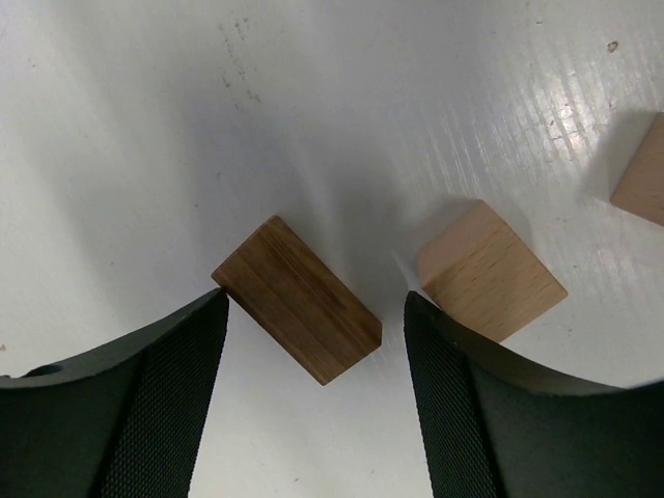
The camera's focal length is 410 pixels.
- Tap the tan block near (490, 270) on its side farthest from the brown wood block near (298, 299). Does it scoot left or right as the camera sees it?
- left
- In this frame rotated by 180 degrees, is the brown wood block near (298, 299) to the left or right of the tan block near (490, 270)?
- right
